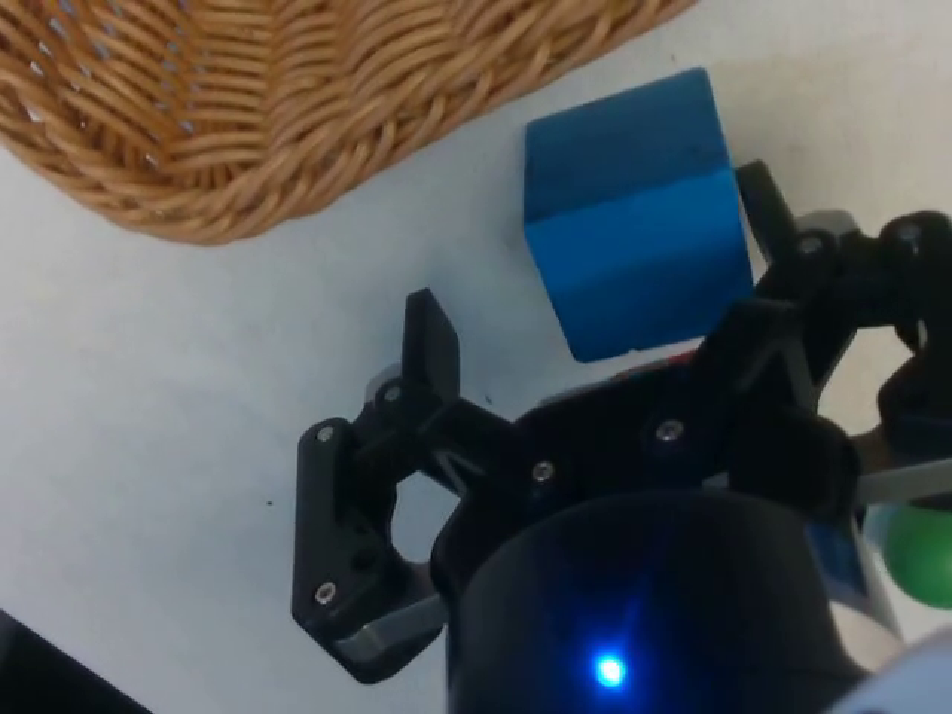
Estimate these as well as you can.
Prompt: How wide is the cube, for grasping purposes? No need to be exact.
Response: 5 cm

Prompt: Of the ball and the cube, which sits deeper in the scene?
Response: the ball

